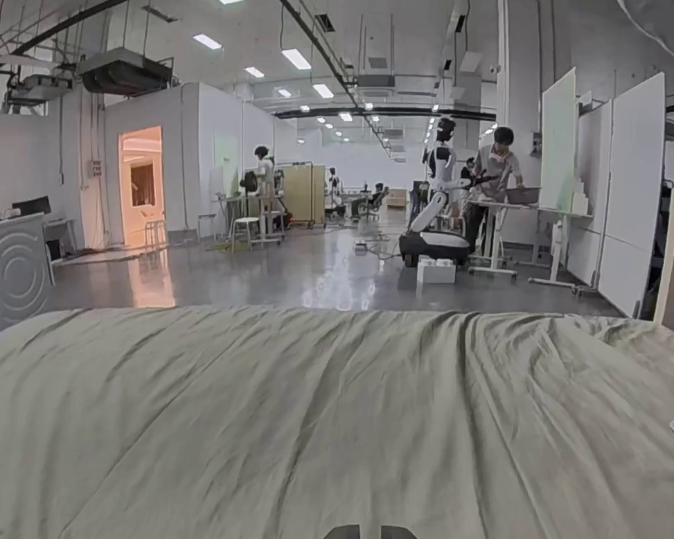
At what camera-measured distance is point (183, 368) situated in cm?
64.9

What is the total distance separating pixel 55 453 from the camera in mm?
395

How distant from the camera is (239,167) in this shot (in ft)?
24.054

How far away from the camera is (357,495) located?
340 mm

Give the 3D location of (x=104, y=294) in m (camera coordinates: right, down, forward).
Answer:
(-2.538, 0.144, 3.877)

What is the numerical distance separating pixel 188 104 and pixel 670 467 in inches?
301.61

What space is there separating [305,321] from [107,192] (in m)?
7.586

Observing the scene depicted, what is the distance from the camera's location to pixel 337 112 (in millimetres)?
7073

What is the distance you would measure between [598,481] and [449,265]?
313.8 cm

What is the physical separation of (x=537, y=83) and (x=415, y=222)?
3.348 m

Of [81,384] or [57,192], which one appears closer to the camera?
[81,384]

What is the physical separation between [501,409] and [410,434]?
0.478 ft

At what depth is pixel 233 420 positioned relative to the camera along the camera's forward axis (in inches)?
18.99

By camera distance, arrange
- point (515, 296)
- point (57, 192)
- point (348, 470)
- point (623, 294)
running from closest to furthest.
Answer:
point (348, 470) < point (623, 294) < point (515, 296) < point (57, 192)

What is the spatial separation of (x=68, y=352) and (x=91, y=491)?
20.99 inches

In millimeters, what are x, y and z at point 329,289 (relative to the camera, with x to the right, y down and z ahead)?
(-66, 172, 3369)

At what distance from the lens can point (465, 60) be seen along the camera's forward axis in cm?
642.9

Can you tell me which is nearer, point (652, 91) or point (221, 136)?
point (652, 91)

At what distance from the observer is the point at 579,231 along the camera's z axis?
11.603 ft

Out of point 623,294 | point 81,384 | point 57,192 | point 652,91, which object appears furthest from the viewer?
point 57,192

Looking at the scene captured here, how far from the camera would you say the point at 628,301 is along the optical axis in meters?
2.324

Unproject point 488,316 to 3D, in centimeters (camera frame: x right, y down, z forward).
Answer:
(36.7, 10.4, 90.4)
